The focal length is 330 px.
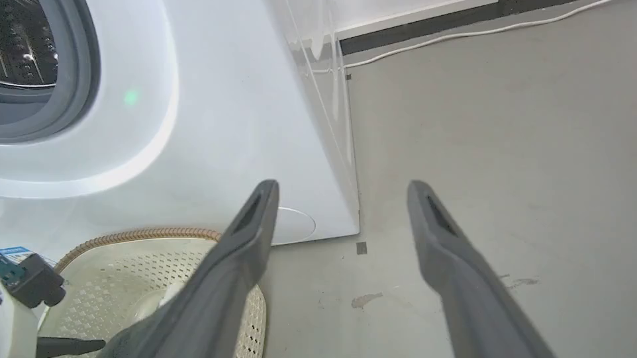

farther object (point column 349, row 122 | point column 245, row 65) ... Point column 349, row 122
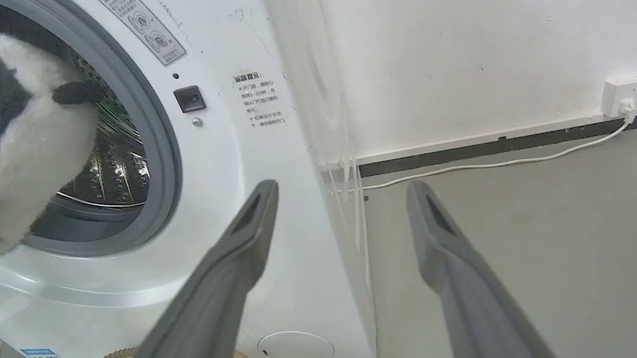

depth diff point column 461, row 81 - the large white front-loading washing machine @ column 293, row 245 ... 41.0 cm
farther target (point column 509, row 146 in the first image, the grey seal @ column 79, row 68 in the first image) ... Point column 509, row 146 in the first image
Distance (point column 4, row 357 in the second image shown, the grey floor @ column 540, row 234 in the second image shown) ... 121.9 cm
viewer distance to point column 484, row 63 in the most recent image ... 74.1 cm
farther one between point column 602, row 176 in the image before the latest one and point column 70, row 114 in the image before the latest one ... Point column 602, row 176 in the image before the latest one
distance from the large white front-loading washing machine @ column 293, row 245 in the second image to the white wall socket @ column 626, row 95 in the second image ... 90.2 cm
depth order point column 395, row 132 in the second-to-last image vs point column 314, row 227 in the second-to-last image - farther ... Point column 395, row 132 in the second-to-last image
